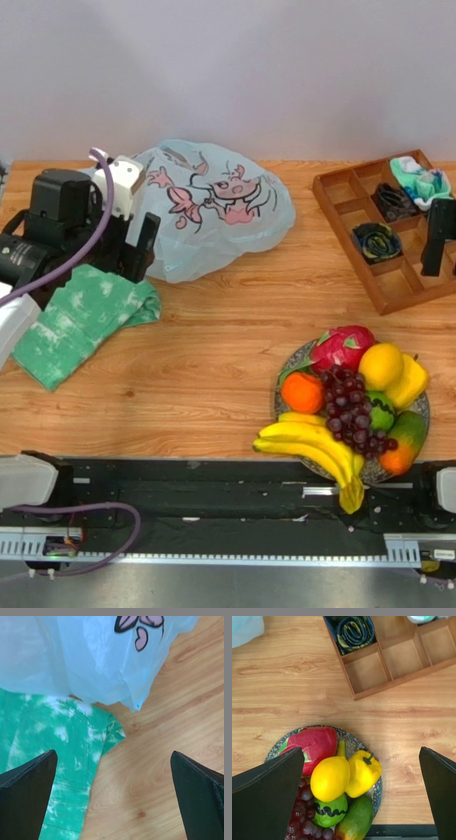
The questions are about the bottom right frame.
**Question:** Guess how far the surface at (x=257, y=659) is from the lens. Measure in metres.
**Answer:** 0.49 metres.

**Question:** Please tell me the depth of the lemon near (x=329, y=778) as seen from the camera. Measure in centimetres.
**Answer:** 34 centimetres.

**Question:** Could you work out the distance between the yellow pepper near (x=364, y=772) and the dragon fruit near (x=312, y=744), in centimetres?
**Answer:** 11 centimetres.

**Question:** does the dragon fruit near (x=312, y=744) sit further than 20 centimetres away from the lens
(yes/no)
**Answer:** Yes.

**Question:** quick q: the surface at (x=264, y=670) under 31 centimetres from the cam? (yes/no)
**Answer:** No.

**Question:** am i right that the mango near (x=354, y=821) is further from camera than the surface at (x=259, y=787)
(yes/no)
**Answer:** Yes.

